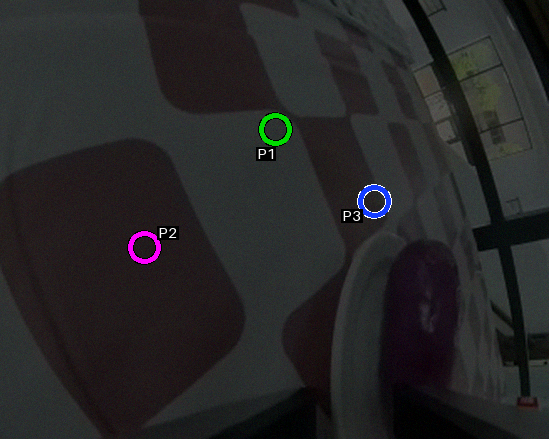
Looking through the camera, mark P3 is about 165 millimeters away.
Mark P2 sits 82 millimeters from the camera.
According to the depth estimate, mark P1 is 132 millimeters from the camera.
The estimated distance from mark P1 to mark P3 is 82 millimeters.
